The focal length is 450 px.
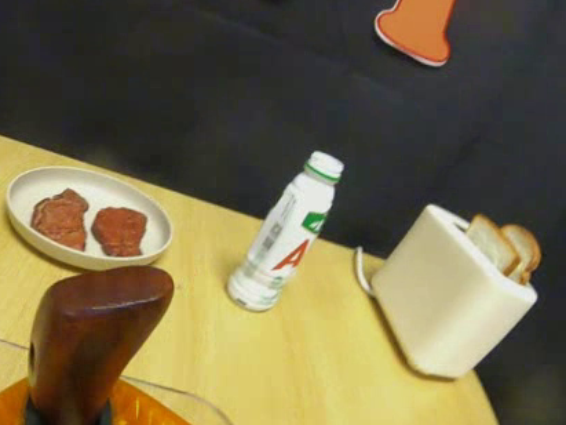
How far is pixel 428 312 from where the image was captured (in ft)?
1.692

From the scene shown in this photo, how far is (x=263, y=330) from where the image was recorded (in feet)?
1.504

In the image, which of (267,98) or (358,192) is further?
(358,192)

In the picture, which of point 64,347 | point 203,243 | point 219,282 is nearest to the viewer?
point 64,347

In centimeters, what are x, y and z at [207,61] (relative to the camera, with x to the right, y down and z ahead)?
(-10.5, -26.7, 65.6)

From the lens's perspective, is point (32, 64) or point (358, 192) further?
point (358, 192)

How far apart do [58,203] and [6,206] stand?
0.064m

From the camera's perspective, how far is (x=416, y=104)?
75.6 cm

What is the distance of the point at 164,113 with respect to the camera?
68.4 centimetres

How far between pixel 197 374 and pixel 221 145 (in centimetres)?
47.1

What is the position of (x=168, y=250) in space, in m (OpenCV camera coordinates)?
(-0.137, 0.052, 0.518)

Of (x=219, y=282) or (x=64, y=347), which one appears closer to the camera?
(x=64, y=347)

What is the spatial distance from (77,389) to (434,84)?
79.4 cm

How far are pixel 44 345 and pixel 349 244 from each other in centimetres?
81.2

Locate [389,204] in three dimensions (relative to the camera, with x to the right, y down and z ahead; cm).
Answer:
(21.1, -1.3, 84.3)

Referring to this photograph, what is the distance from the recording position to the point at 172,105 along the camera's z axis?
2.232 feet

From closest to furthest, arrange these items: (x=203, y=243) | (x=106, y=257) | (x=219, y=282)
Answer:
(x=106, y=257)
(x=219, y=282)
(x=203, y=243)

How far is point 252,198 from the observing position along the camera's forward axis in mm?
786

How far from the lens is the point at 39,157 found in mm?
585

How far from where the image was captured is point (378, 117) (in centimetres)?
75.5

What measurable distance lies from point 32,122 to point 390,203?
0.681m

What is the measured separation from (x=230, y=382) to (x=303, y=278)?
0.846 ft

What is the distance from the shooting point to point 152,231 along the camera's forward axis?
0.514 m
